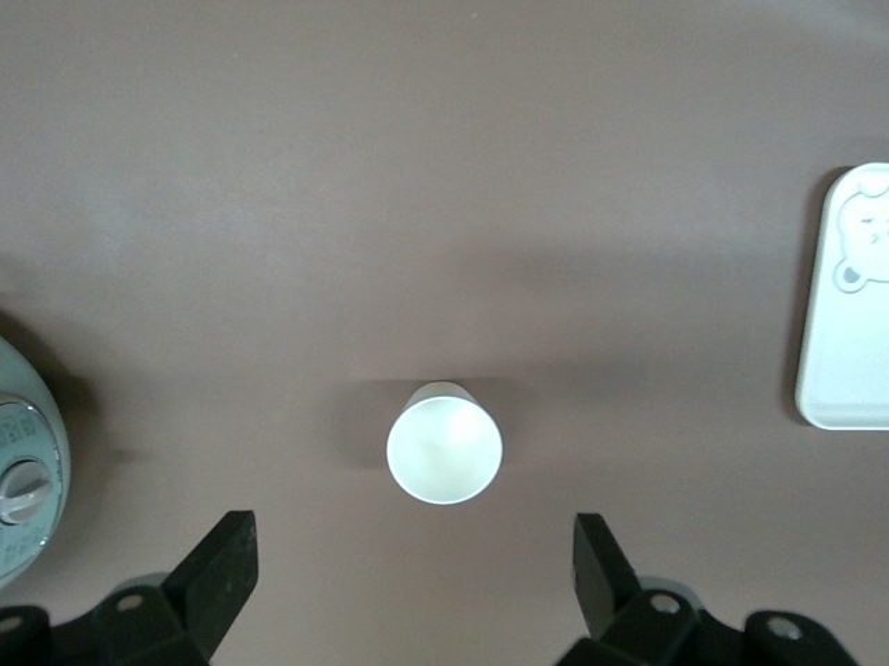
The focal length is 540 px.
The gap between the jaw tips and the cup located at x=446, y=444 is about 22 cm.
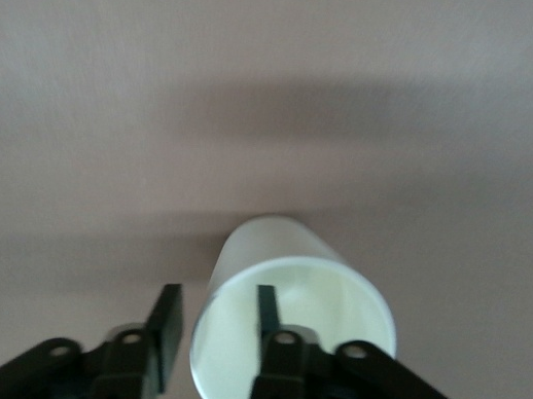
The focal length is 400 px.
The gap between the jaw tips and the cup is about 7 cm.
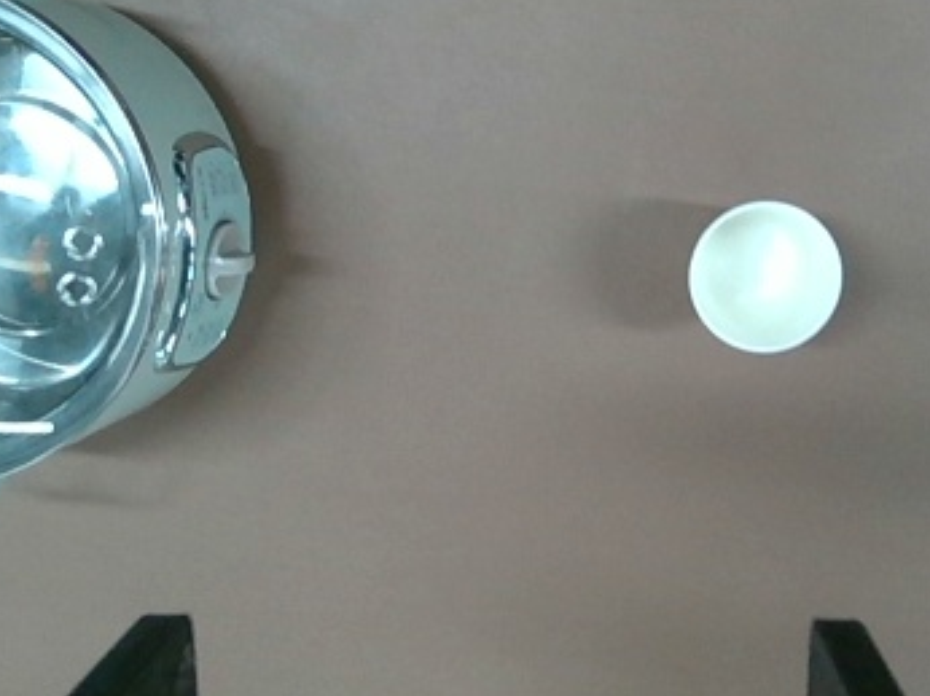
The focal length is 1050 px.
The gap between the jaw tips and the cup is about 41 cm.
